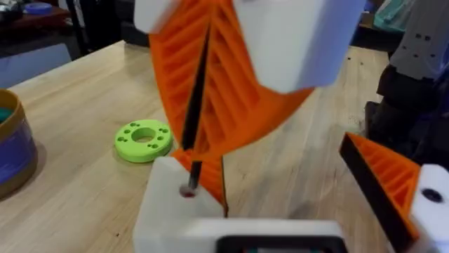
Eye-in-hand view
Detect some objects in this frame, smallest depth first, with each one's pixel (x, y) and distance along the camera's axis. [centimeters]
- blue and yellow container: [18, 158]; 31.5 cm
- lime green plastic disc: [144, 140]; 42.2 cm

